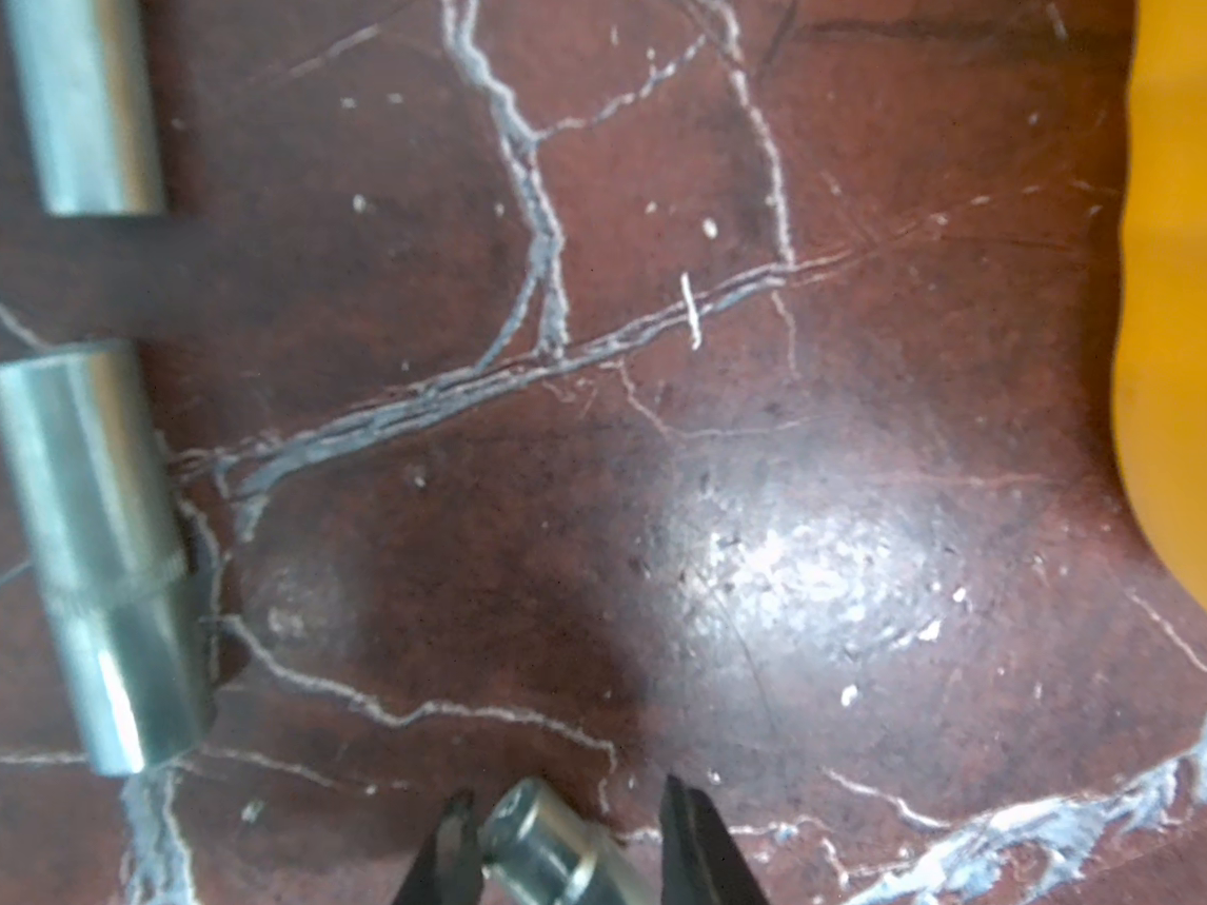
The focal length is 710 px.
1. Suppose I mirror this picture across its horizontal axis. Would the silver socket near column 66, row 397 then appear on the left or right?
left
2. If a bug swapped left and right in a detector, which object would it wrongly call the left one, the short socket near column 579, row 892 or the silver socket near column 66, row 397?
the short socket
